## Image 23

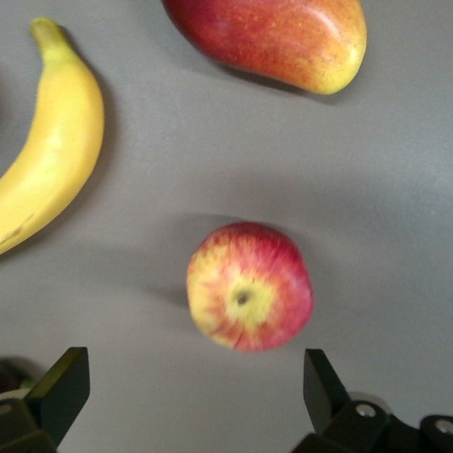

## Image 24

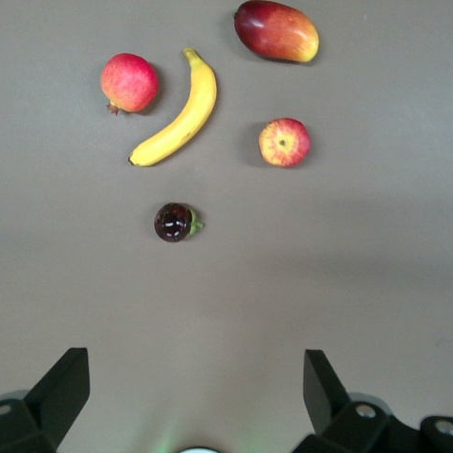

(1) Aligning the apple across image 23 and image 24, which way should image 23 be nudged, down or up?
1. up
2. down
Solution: 1.
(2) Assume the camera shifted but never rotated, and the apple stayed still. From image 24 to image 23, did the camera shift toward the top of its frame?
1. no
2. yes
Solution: 2.
